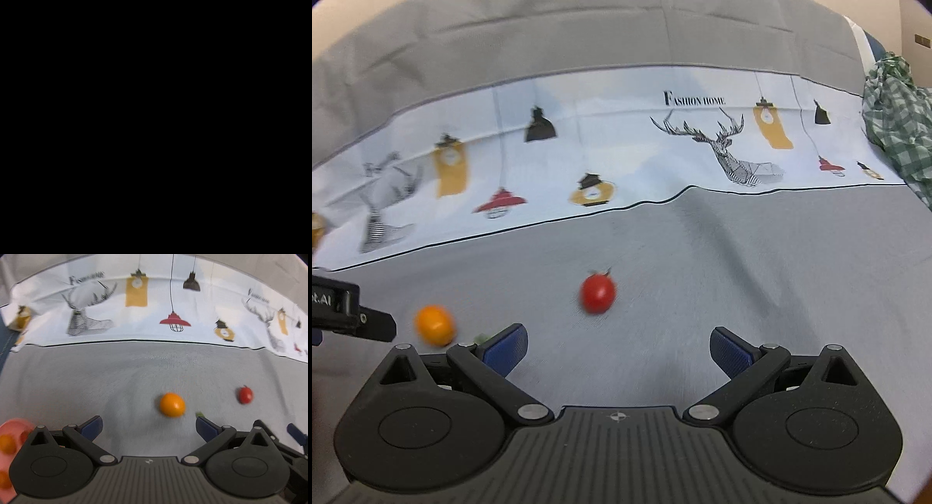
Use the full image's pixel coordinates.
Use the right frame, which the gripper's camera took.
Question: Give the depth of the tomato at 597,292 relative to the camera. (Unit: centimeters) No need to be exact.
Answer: 24 cm

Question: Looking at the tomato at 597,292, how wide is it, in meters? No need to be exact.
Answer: 0.03 m

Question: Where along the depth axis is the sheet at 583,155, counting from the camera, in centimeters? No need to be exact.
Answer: 46 cm

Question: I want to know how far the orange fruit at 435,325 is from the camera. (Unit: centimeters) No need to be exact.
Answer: 21 cm

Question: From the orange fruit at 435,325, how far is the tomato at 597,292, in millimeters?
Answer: 149 mm

